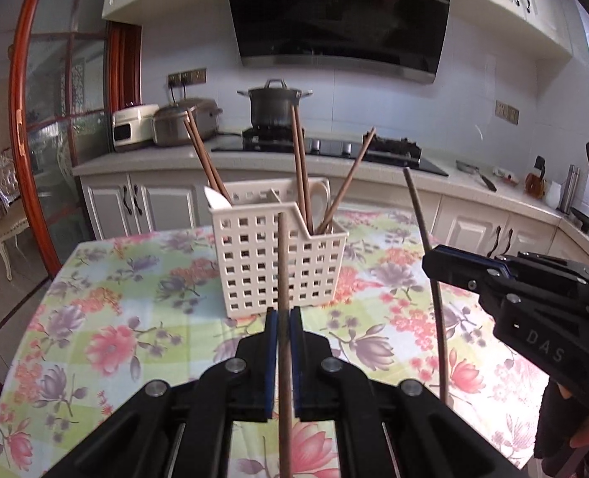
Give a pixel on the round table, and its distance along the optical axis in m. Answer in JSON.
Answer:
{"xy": [109, 311], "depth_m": 0.288}

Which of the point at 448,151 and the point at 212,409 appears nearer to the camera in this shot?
the point at 212,409

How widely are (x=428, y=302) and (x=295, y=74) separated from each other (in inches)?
46.91

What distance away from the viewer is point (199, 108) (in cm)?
97.2

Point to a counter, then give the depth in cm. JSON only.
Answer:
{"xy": [151, 156], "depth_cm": 84.0}

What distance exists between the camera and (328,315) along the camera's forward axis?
1.050 feet

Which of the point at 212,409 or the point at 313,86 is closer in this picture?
the point at 212,409

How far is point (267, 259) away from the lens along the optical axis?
0.273 metres

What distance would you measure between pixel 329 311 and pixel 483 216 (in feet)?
2.357

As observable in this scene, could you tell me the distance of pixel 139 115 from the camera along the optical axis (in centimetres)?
97.2

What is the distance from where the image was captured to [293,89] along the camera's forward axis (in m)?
0.842

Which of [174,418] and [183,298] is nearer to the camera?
[174,418]

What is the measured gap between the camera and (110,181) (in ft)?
2.884

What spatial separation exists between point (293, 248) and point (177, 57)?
58.76 inches

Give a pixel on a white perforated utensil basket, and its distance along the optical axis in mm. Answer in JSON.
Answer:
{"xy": [254, 258], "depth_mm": 267}

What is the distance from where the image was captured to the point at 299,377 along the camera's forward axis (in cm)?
7.5

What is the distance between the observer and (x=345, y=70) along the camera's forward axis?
3.420 ft

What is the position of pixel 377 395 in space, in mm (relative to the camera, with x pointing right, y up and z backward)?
(27, -49, -67)

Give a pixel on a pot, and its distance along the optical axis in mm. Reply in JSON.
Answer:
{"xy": [274, 106], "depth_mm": 865}

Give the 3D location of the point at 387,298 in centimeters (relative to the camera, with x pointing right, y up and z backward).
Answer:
(13.6, -8.6, -35.3)

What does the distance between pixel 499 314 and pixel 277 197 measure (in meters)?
0.258
